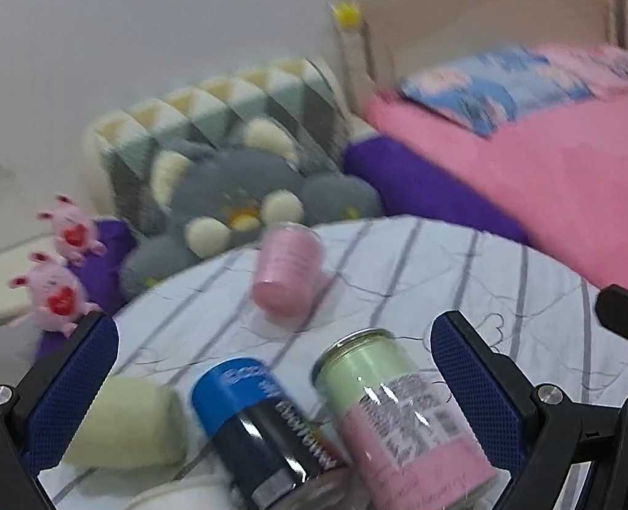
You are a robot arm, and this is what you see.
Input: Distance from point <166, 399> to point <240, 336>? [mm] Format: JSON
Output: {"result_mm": 115}
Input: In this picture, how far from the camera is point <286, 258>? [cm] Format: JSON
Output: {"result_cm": 33.5}
